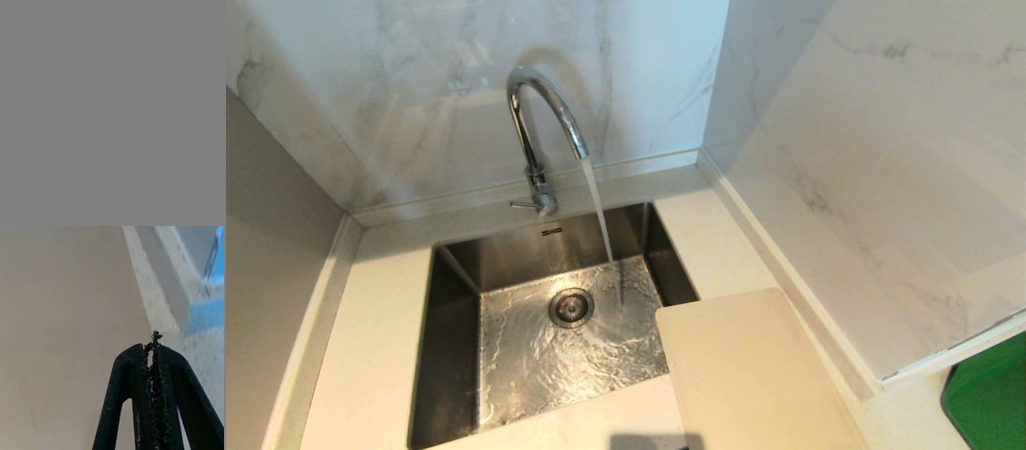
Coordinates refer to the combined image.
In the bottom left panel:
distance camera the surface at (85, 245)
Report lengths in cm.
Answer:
41.9
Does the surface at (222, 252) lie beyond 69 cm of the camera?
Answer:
Nope.
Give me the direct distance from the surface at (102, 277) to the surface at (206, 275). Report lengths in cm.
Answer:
9.7
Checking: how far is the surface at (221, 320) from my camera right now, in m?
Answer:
0.372
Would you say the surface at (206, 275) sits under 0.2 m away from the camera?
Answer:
Nope.
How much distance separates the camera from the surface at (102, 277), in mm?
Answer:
400
